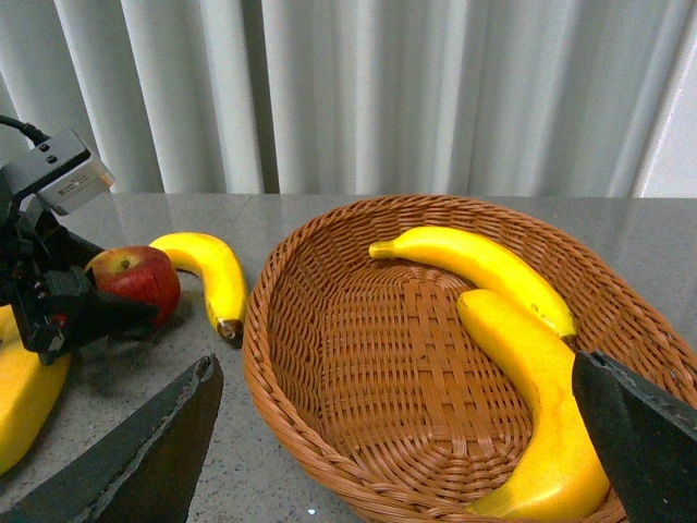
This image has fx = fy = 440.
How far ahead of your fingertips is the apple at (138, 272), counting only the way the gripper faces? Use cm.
roughly 21.0 centimeters

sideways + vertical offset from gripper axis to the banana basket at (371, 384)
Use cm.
right by 0.7 centimeters and down by 14.4 centimeters

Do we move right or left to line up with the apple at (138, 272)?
left

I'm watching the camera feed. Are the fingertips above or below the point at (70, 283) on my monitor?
below

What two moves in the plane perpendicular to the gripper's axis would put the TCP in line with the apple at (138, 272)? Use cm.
left by 17.1 centimeters and down by 10.1 centimeters

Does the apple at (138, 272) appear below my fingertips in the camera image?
no

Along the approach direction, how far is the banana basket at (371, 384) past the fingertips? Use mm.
roughly 137 millimeters

